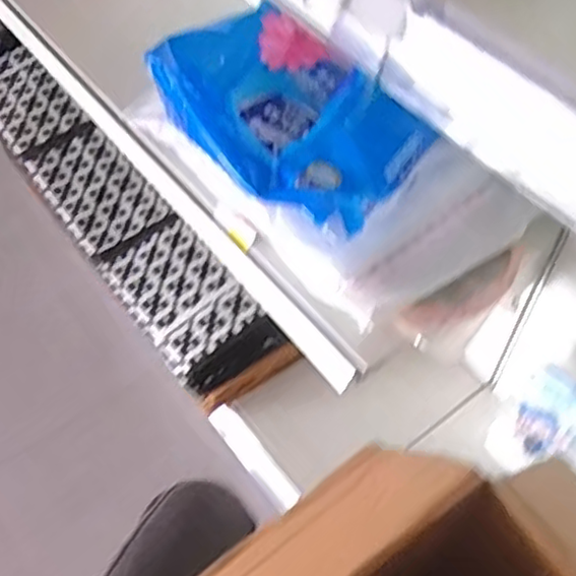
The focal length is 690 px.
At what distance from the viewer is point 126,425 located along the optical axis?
49.96 inches

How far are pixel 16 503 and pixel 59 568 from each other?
142 mm

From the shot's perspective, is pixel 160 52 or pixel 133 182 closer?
pixel 160 52

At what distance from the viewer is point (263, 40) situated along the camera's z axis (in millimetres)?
818

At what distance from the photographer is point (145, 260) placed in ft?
3.742

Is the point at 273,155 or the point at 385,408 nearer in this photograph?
the point at 273,155

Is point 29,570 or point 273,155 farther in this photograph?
point 29,570

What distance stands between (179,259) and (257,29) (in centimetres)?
43.2

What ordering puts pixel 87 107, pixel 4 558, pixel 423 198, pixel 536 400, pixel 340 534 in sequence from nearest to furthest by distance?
pixel 340 534 < pixel 423 198 < pixel 536 400 < pixel 4 558 < pixel 87 107

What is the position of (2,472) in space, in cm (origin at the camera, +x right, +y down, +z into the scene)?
(-48.0, 31.1, 117.0)

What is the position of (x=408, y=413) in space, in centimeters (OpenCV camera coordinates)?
(18.7, 19.5, 105.9)

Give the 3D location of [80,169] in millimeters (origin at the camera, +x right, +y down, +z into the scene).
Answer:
(-386, -222, 1291)

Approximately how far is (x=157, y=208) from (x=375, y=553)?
935mm

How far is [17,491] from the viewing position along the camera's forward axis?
3.873 ft

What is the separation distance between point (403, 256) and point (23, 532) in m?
0.853

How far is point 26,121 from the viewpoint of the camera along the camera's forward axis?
135.5 centimetres

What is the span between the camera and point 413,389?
1.049 metres

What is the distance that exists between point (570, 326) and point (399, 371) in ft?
0.880

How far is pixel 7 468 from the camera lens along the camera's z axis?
1.173 meters

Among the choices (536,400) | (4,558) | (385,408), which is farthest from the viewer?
(4,558)

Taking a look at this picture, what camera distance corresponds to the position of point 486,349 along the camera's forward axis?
1.042m

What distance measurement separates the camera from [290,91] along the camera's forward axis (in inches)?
32.45

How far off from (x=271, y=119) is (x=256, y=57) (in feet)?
0.312
